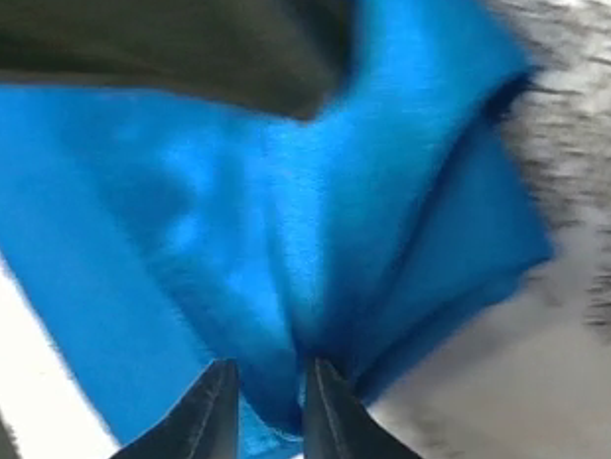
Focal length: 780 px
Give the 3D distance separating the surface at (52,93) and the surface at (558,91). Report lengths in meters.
My estimate is 0.126 meters.
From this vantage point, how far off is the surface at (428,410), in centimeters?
About 14.2 centimeters.
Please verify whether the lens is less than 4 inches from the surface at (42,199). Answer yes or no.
no
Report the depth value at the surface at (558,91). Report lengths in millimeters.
The surface at (558,91) sits about 111 millimeters away.
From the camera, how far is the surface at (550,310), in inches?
It's 4.7 inches away.
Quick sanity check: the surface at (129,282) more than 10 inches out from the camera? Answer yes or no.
no
